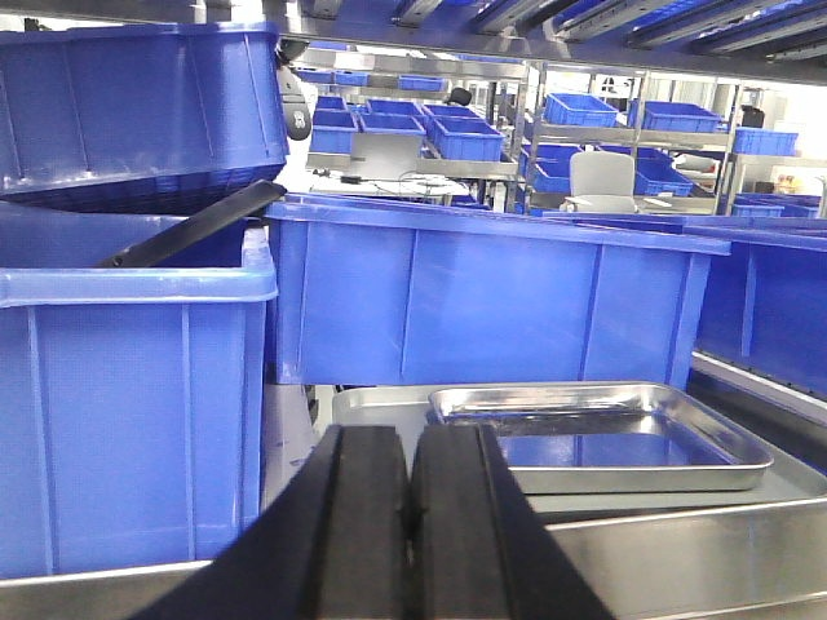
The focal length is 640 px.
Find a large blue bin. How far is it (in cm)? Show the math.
Pixel: (401, 293)
Edges: (494, 380), (497, 215)
Span in pixels = √((497 − 494)² + (380 − 215)²) = 165 px
Real span ≈ 17.3 cm
Distance from the camera = focal length × real span ÷ span in pixels = 640 × 17.3 ÷ 165 = 67.1 cm
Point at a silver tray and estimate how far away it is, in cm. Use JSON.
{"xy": [587, 438], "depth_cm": 59.4}
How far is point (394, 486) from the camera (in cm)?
9.4
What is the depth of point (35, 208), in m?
0.730
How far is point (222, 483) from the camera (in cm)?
35.0
